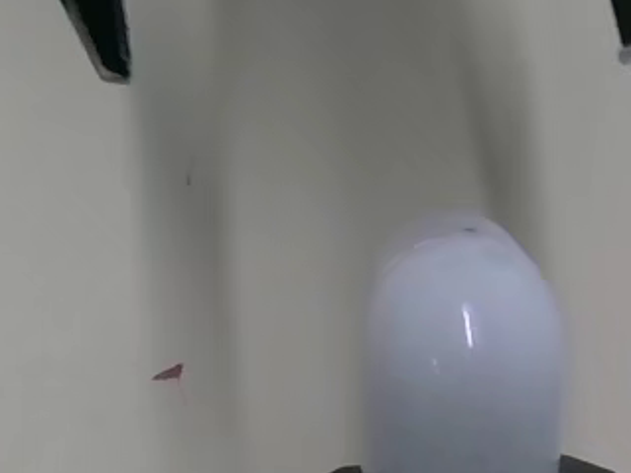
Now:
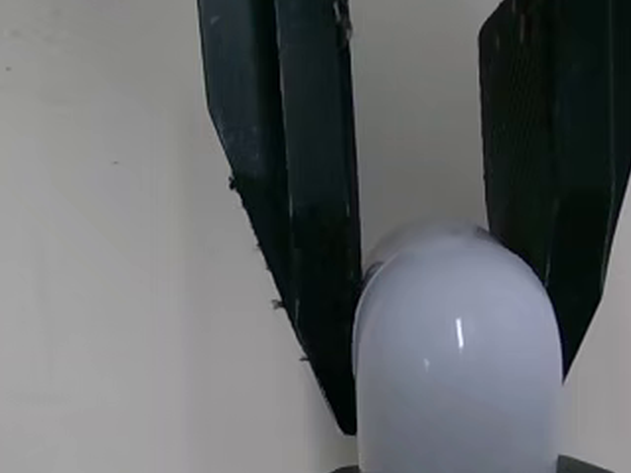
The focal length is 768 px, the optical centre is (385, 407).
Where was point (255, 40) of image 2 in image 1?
moved
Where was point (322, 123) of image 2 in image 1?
moved
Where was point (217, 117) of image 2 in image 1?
moved
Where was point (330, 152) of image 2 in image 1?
moved
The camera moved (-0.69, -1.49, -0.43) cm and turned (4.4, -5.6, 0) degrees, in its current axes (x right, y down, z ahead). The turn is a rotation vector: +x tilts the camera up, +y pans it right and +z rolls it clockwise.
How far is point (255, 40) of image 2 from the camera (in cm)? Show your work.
Match in image 1: it moved, so can't triangulate
Depth ~ 8.0 cm
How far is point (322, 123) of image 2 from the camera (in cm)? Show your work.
Match in image 1: it moved, so can't triangulate
Depth ~ 8.3 cm
